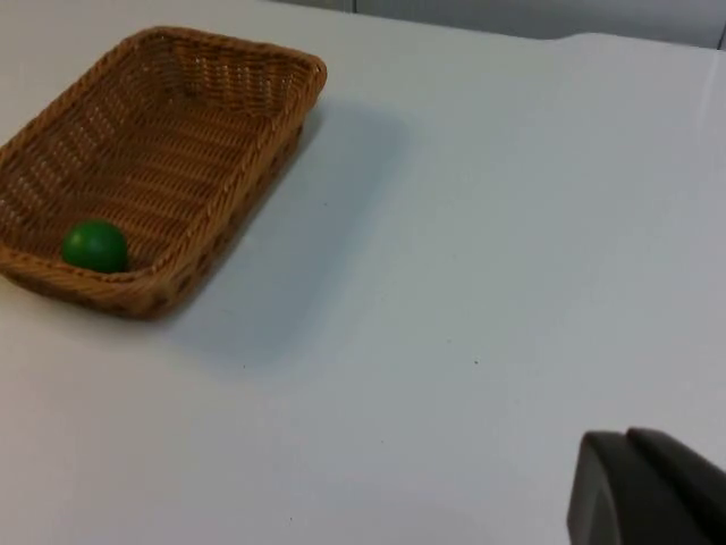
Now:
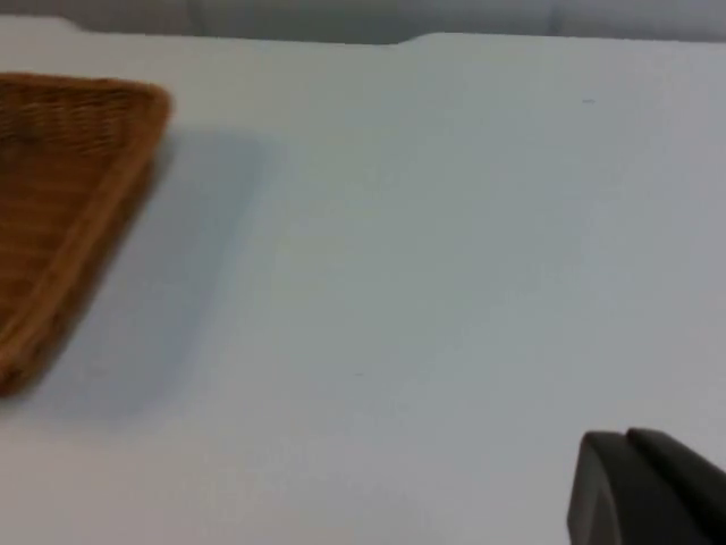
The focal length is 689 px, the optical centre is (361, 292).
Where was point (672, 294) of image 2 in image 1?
out of view
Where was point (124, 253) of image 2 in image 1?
[266, 209]
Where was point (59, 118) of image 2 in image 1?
[222, 76]
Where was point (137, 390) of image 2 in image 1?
[266, 335]
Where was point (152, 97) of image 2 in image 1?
[308, 66]
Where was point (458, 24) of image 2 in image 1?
[617, 26]
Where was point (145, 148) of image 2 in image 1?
[299, 112]
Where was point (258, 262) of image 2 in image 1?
[388, 234]
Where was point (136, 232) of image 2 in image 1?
[279, 191]
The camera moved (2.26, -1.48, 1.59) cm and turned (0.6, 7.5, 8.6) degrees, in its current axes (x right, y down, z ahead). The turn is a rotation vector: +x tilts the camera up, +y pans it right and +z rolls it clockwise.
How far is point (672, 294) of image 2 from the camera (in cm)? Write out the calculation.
In image 1: out of view, so can't triangulate
Estimated depth ≈ 49.4 cm
